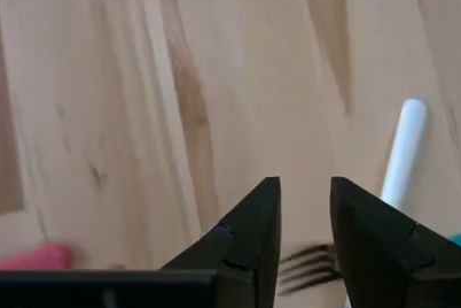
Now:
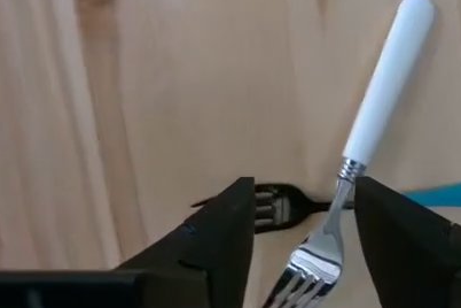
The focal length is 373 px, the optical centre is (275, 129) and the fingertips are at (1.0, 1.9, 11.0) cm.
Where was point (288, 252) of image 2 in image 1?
[341, 300]
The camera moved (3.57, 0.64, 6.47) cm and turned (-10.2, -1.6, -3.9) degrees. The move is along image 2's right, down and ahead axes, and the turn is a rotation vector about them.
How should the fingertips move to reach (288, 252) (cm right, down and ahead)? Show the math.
Match in image 1: (341, 300)
Lens distortion: small
Without the rotation = (341, 300) rotated by (10.2, 1.6, 3.9) degrees = (338, 230)
Parallax in x = 338 − 288 = 50 px
Pixels from centre = 338 − 275 = 63 px
Depth = (focal length × move right − pixels from centre × move ahead) / parallax = (373 × 3.57 − 63 × 6.47) / 50 = (1331.61 − 407.61) / 50 = 924 / 50 = 18.5 cm
Right of the camera = (x − centre x) × depth / focal length = (288 − 275) × 18.5 / 373 = 0.6 cm
Down from the camera = (y − centre y) × depth / focal length = (252 − 129) × 18.5 / 373 = 6.1 cm
From the fingertips = (right, down, depth) − fingertips = (0.6, 6.1, 18.5) − (1.0, 1.9, 11.0) = (-0.4, 4.2, 7.5) cm
Between the fingers? no
